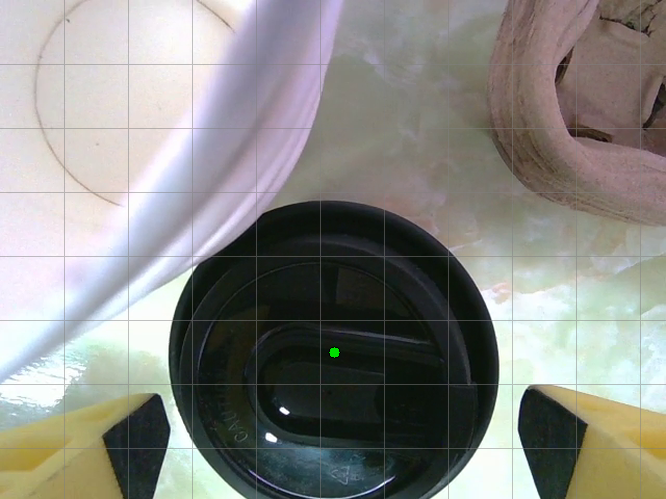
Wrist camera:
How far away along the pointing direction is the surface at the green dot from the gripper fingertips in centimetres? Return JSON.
{"estimate_cm": 2.1}

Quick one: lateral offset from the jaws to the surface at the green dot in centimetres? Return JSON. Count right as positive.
{"right_cm": -0.2}

